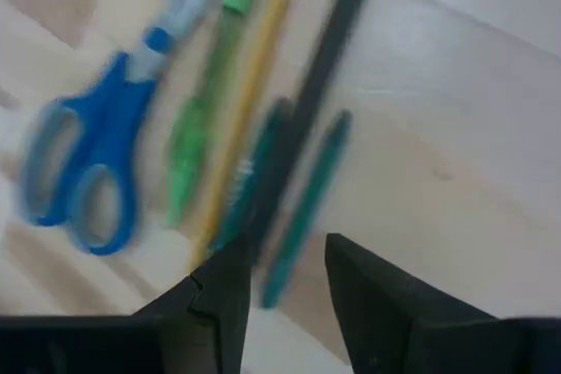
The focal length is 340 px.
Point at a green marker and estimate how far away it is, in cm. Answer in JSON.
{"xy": [190, 134], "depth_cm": 14.9}
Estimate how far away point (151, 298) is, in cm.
17.5
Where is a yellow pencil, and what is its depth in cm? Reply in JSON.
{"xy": [273, 19], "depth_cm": 13.7}
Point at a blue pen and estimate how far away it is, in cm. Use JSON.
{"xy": [331, 152], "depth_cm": 13.5}
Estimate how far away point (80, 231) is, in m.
0.18
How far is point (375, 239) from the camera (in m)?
0.14
